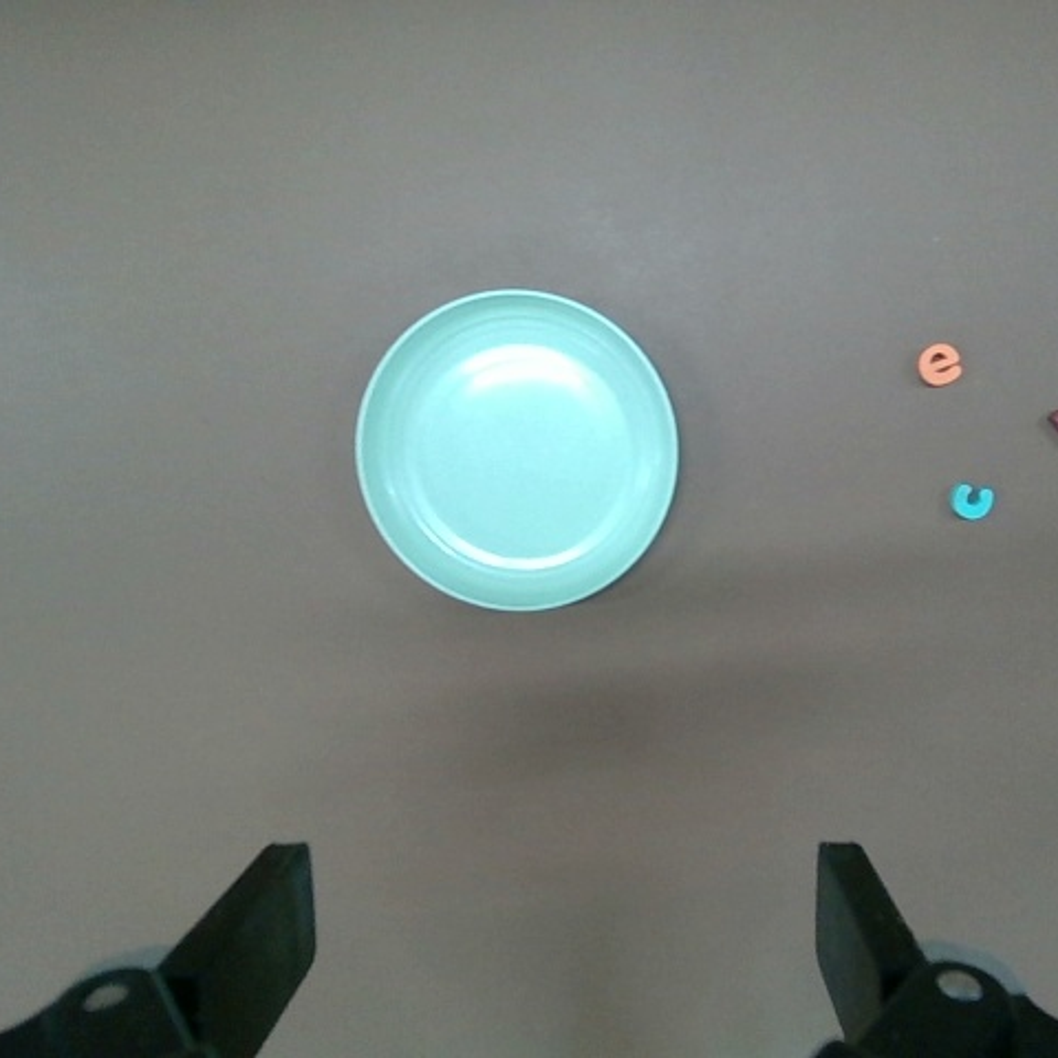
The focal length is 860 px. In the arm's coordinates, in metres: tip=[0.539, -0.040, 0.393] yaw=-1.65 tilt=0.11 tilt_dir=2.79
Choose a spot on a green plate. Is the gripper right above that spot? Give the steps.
Green plate: pixel (514, 430)
Spot straight below the gripper: (623, 521)
Error right in the image ≈ -0.069 m
Error up in the image ≈ 0.057 m
Image right, in the arm's axes = (cos(yaw), sin(yaw)) = (cos(-1.65), sin(-1.65)) = (-0.079, -0.997)
Image up, in the arm's axes = (-sin(yaw), cos(yaw)) = (0.997, -0.079)
Move = error right × image right + error up × image up = -0.069 × (-0.079, -0.997) + 0.057 × (0.997, -0.079) = (0.062, 0.064) m
New position = tip + move = (0.539, -0.040) + (0.062, 0.064) = (0.601, 0.024) m
Distance to move = √(0.062² + 0.064²) = 0.089 m
Lined up (within 0.02 m)? 0.089 ≥ 0.02, so no
